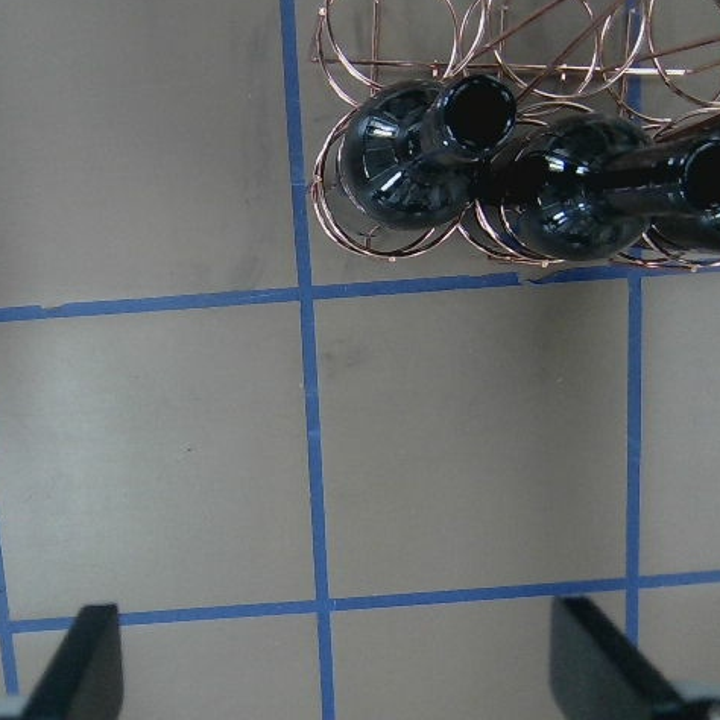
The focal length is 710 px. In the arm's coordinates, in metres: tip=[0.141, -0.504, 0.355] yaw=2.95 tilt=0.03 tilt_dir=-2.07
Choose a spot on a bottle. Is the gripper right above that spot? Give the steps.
Bottle: at (424, 151)
Where the gripper would land: (291, 395)
Offset right in the picture ≈ 0.052 m
Offset up in the picture ≈ 0.129 m
Picture right, in the arm's axes = (cos(yaw), sin(yaw)) = (cos(2.95), sin(2.95)) = (-0.982, 0.190)
Picture up, in the arm's axes = (-sin(yaw), cos(yaw)) = (-0.190, -0.982)
Move = offset right × picture right + offset up × picture up = 0.052 × (-0.982, 0.190) + 0.129 × (-0.190, -0.982) = (-0.076, -0.117) m
Goal = tip + move = (0.141, -0.504) + (-0.076, -0.117) = (0.065, -0.621) m
Length of the move = √((-0.076)² + (-0.117)²) = 0.140 m
Lined up (within 0.02 m)? 0.140 ≥ 0.02, so no
